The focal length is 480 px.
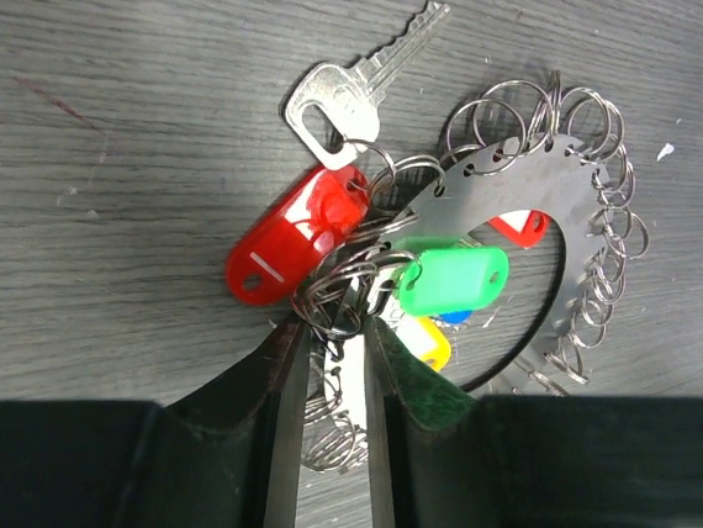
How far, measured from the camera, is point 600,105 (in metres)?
0.174

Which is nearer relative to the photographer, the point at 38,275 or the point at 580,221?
the point at 38,275

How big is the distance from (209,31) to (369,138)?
4.9 cm

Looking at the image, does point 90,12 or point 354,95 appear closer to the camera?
point 90,12

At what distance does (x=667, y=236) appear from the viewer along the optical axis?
0.244 meters

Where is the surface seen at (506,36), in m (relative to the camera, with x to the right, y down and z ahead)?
(0.045, -0.067, 0.143)

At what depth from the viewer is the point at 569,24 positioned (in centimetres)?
15.3

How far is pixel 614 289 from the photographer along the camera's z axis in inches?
9.18

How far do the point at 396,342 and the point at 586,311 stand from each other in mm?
154

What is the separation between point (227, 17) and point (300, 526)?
19.0 cm

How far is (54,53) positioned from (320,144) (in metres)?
0.062

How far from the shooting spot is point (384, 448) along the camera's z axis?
0.262ft

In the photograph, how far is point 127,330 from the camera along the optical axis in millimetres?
125

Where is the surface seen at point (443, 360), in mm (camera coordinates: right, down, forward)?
(35, 37, 185)

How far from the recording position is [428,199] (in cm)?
14.2

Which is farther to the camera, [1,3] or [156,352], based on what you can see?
[156,352]

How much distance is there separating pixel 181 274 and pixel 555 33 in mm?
134

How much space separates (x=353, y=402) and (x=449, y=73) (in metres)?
0.112

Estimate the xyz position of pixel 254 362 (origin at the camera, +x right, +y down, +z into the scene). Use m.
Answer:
(-0.020, 0.020, 0.100)

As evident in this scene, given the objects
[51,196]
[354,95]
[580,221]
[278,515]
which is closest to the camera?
[278,515]

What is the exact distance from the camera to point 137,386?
13.3 centimetres

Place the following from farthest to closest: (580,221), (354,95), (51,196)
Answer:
(580,221), (354,95), (51,196)

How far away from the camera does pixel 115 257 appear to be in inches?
4.53
